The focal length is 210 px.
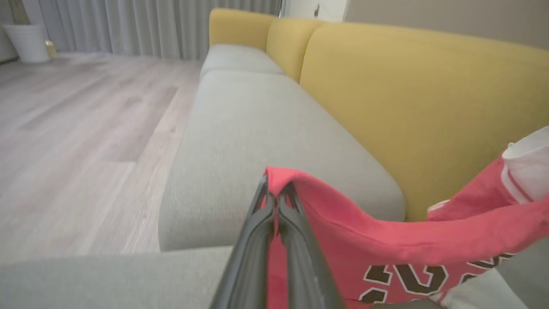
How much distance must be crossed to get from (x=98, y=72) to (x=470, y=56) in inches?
110.04

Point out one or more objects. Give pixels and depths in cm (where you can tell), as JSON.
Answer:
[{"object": "grey sofa seat", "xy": [257, 128], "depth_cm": 60.0}, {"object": "red garment", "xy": [385, 244]}]

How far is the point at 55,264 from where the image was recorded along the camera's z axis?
254mm

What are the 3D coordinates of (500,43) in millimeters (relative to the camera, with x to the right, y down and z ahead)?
(487, -259, 418)

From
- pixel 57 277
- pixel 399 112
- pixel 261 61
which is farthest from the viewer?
pixel 261 61

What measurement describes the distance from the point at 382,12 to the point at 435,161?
101.1 cm

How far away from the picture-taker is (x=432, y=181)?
492 mm

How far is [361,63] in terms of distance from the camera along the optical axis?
75.6 centimetres

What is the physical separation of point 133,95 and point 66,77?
2.757 feet

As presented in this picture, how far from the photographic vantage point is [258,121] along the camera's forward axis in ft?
2.095

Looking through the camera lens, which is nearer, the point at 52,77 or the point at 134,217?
the point at 134,217

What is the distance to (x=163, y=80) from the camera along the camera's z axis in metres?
2.104

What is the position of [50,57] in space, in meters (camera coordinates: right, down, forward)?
(-2.518, -1.196, 2.201)

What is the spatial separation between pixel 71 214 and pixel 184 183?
1.998 feet

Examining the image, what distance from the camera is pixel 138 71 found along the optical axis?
7.419 feet

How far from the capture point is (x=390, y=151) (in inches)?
24.02

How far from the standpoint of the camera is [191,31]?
9.511 ft

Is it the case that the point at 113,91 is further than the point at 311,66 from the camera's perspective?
Yes
